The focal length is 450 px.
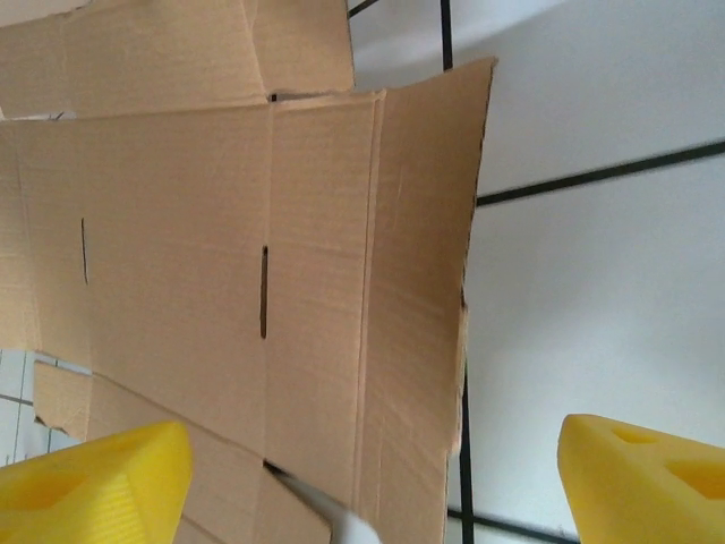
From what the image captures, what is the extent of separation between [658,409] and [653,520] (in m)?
0.055

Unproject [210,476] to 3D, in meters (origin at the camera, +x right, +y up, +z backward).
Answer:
(-0.077, -0.101, -0.224)

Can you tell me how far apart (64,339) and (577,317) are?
301 mm

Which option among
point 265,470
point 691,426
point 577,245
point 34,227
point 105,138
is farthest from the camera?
point 34,227

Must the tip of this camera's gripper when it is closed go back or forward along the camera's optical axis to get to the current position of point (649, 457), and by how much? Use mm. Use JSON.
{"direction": "back", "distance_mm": 23}

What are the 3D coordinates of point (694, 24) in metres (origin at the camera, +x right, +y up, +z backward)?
(0.085, 0.064, -0.113)

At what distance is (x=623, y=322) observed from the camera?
117mm

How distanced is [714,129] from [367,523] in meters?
0.159

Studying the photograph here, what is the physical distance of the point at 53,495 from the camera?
0.233 ft

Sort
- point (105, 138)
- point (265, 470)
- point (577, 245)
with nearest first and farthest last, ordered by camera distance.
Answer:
point (577, 245) < point (265, 470) < point (105, 138)

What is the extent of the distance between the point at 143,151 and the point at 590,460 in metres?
0.222

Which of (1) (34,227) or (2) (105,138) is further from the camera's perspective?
(1) (34,227)

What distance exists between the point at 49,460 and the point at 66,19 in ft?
0.777

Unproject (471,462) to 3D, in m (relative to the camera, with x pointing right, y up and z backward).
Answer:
(0.034, -0.058, -0.139)

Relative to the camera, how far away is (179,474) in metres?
0.090

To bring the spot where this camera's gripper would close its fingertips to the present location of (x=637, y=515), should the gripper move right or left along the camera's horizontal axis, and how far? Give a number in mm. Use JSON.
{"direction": "right", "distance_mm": 40}

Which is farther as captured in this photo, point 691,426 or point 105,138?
point 105,138

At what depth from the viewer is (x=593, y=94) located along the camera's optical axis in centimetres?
12.7

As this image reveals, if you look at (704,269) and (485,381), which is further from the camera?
(485,381)

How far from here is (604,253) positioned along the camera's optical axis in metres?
0.121

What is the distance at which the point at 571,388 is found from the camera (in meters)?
0.123

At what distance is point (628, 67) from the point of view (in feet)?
0.401

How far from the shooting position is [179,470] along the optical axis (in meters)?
0.090

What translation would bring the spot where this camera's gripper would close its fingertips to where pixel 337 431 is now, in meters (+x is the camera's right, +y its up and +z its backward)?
(-0.012, -0.025, -0.079)

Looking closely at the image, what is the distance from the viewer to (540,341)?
0.130 m

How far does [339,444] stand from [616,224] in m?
0.122

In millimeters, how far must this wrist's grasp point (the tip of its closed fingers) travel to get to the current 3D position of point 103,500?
49
